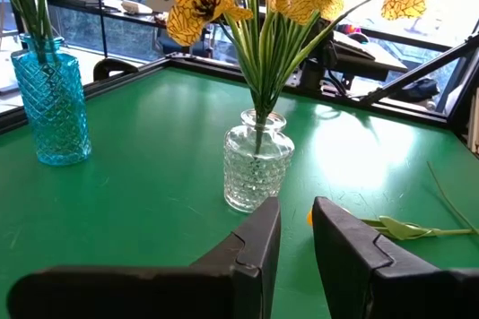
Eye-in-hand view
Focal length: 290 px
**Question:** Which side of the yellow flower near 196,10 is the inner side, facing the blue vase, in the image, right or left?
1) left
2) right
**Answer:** 1

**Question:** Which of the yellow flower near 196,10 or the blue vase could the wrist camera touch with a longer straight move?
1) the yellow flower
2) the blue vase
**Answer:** 2

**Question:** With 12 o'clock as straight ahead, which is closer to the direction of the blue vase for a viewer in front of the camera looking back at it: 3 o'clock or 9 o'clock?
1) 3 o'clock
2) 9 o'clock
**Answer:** 1

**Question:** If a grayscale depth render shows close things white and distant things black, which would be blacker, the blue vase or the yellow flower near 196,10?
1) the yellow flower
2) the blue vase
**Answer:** 2

